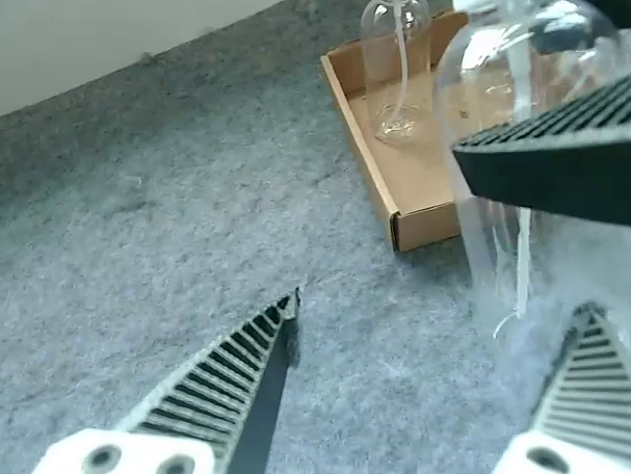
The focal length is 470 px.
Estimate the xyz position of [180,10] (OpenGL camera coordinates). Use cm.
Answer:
(-12.3, 20.6, -42.7)

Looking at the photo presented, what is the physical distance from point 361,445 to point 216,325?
0.109m

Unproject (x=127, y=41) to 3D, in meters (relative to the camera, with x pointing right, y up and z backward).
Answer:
(-0.174, 0.181, -0.432)

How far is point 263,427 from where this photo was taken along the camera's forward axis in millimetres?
99

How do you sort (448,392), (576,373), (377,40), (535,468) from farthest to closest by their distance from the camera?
(377,40) > (448,392) > (576,373) > (535,468)

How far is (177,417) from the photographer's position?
0.286 feet

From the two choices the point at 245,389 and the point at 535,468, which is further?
the point at 245,389

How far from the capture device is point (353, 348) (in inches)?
10.31

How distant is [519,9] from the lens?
0.348 ft

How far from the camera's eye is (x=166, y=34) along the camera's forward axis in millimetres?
439

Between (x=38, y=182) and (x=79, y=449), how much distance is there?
37.2cm

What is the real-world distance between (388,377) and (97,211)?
248mm

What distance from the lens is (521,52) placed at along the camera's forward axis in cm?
10.8

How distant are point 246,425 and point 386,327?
0.601ft

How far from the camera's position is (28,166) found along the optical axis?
397 millimetres

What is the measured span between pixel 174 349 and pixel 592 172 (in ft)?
0.841

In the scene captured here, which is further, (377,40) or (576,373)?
(377,40)

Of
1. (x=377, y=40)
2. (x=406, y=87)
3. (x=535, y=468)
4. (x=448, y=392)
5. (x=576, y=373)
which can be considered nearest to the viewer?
(x=535, y=468)

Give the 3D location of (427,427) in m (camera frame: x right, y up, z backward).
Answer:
(0.056, -0.094, -0.234)

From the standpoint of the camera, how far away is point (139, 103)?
41.3cm

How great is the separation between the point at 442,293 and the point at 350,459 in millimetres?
101

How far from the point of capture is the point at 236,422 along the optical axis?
87 millimetres

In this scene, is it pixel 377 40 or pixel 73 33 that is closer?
pixel 377 40
